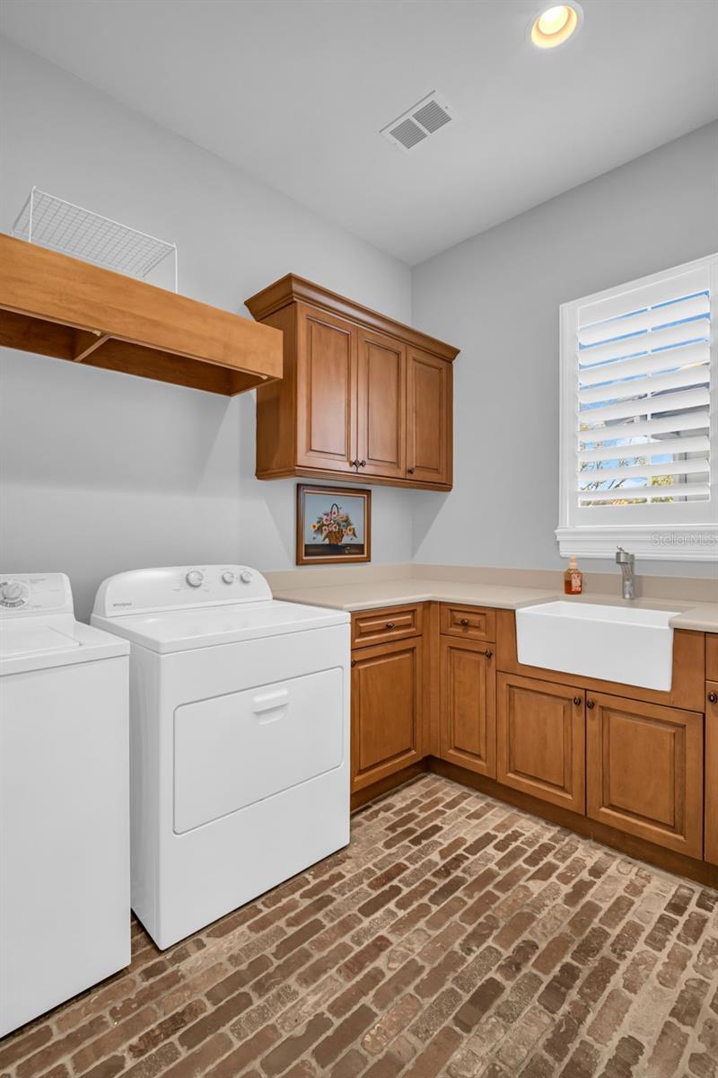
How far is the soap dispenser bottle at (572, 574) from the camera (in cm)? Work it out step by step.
Endpoints: (573, 558), (573, 595)
True size ~ 18.4 cm
Size in the image = 595 - 558 = 37 px
Focal length ~ 540 px
Depth = focal length * true size / size in the image = 540 * 18.4 / 37 = 268.5 cm
